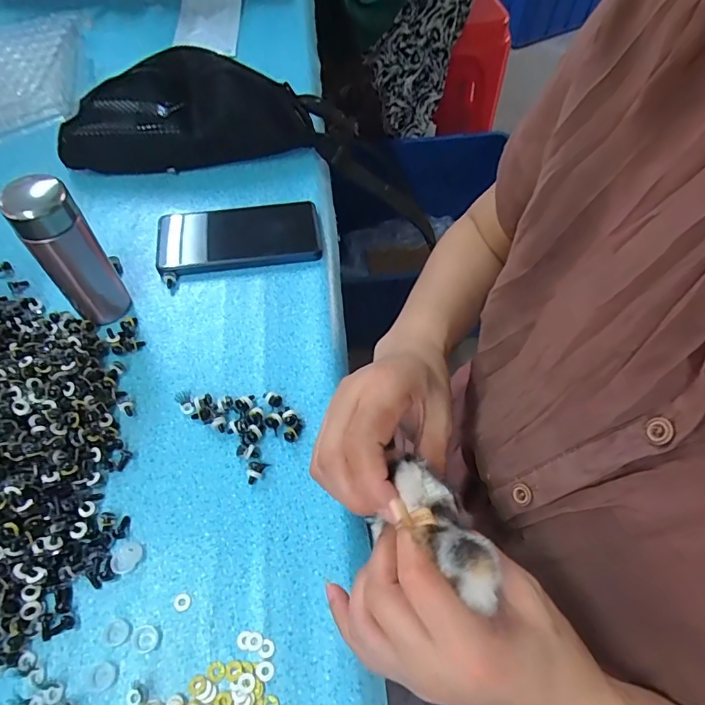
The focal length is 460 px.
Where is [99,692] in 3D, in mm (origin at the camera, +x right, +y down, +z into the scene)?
(-165, 222, 269)

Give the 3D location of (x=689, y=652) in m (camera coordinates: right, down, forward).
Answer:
(0.164, 0.148, 0.219)

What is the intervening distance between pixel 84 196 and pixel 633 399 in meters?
0.571

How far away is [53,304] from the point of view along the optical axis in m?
0.444

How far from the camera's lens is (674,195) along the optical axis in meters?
0.231

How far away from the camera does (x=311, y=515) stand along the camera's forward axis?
0.340m

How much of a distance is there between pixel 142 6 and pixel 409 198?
0.866m

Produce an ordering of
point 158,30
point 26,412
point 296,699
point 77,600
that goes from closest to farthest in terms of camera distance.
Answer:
1. point 296,699
2. point 77,600
3. point 26,412
4. point 158,30

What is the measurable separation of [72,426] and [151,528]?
0.104 metres

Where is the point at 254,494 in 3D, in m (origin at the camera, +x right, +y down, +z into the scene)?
(-0.078, 0.113, 0.349)

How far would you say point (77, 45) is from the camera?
624 millimetres

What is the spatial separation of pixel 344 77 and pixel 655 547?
4.695 ft

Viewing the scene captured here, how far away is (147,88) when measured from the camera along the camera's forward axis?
0.528 metres

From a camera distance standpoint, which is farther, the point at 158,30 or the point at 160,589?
the point at 158,30

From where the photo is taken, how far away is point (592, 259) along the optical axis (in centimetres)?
27.1

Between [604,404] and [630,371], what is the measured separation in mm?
21

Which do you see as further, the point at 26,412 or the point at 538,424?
the point at 26,412

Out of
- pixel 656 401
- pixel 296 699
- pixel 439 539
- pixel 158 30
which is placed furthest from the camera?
pixel 158 30

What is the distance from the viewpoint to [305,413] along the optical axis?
39.0 cm

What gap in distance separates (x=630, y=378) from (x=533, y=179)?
0.527 ft

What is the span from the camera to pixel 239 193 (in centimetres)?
54.9

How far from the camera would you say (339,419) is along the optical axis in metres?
0.246

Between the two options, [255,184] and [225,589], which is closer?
[225,589]
